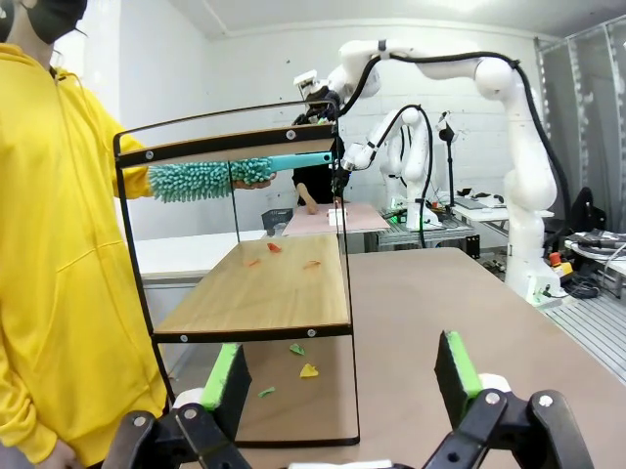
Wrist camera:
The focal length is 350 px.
(1) Let me know the depth of the point at (x=66, y=94).
A: 0.42 m
B: 0.26 m
C: 0.69 m
Solution: A
(2) Identify the one closer to the camera: the point at (x=140, y=70) or the point at (x=558, y=66).
A: the point at (x=558, y=66)
B: the point at (x=140, y=70)
Solution: B
(3) how far between the point at (x=254, y=90) and the point at (x=470, y=245)
A: 3.75 m
B: 2.62 m
C: 7.67 m
D: 5.36 m
Solution: B
(4) does the point at (x=470, y=245) sit further than 1.3 m away from the lens
A: No
B: Yes
Solution: B
(5) What's the depth of the point at (x=254, y=90) in this frame?
A: 1.92 m
B: 3.32 m
Solution: B
(6) Does the point at (x=53, y=228) sit beyond the 0.3 m mark from the camera?
A: No
B: Yes
Solution: B
(7) How far off is the point at (x=564, y=371) from whoever took this picture?
A: 0.41 m
B: 0.25 m
C: 0.15 m
Solution: A
